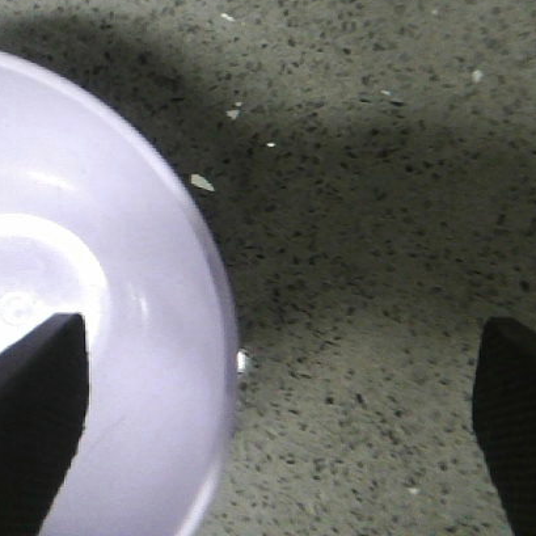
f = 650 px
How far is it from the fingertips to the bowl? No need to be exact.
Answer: 10 centimeters.
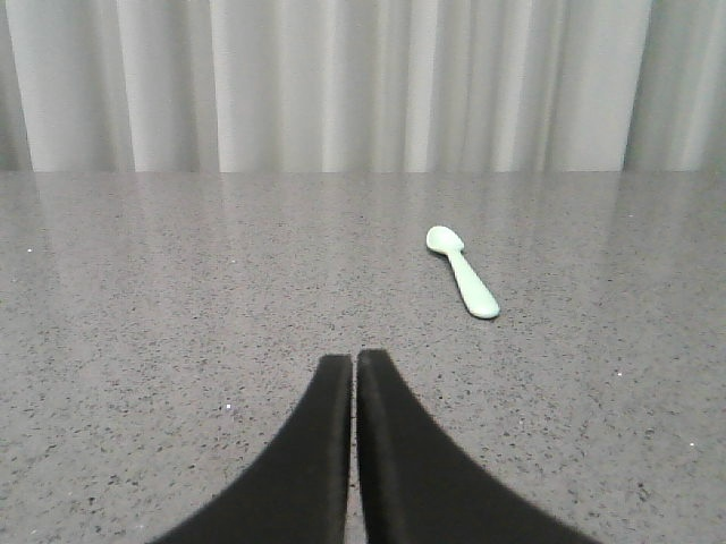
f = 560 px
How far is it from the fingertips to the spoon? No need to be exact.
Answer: 40 centimeters.
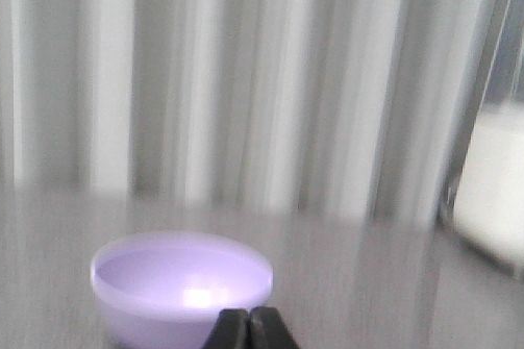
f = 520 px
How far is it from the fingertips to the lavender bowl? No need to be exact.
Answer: 33 centimeters.
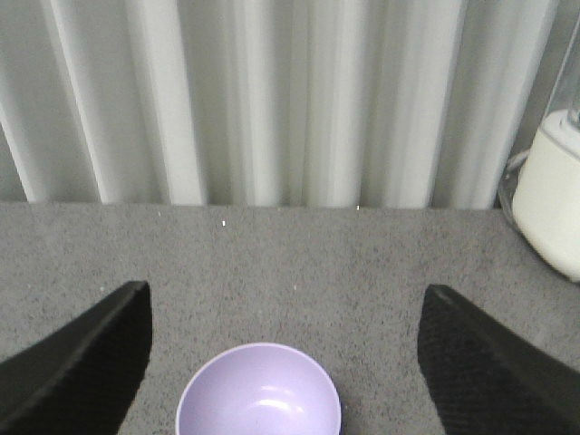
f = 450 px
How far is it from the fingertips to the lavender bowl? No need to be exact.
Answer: 34 centimeters.
